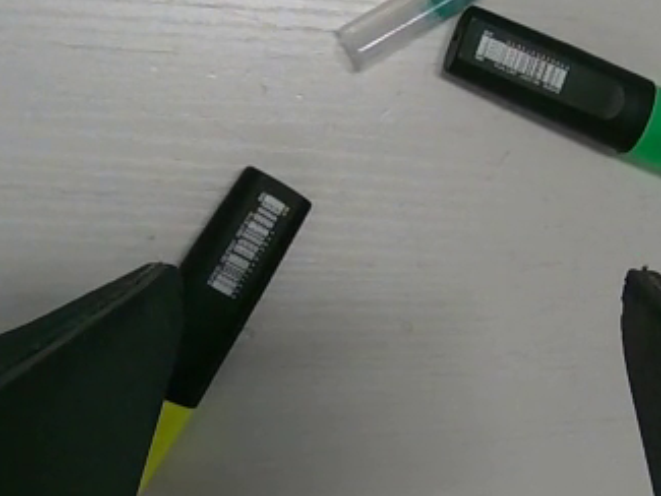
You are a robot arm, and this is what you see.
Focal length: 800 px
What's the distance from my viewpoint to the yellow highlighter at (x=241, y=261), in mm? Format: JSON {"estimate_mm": 246}
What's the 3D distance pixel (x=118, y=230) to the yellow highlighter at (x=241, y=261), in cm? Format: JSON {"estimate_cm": 3.8}
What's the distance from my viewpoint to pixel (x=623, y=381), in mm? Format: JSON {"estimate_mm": 300}
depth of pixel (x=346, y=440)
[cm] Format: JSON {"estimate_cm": 28.0}
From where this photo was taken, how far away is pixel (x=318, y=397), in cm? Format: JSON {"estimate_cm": 27.5}
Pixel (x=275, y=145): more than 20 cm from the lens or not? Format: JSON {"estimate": true}
